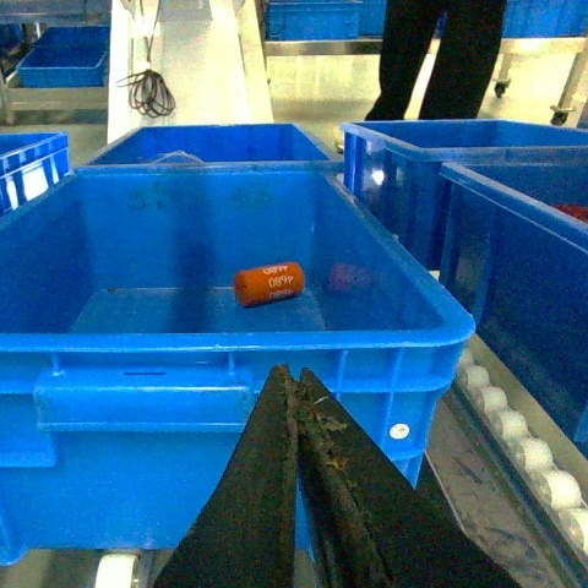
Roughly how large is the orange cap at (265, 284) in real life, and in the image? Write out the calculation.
True size ≈ 8.9 cm
Opposite edges: (236, 290), (304, 277)
Apparent size = sqrt((304 - 236)^2 + (290 - 277)^2) = 69 px
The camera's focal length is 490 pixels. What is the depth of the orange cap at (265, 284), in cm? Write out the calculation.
Depth = focal length * true size / apparent size = 490 * 8.9 / 69 = 63.2 cm
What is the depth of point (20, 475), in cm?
26.8
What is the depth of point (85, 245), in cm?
63.0
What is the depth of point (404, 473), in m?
0.274
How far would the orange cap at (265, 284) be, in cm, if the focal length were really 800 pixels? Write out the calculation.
Depth = focal length * true size / apparent size = 800 * 8.9 / 69 = 103.2 cm
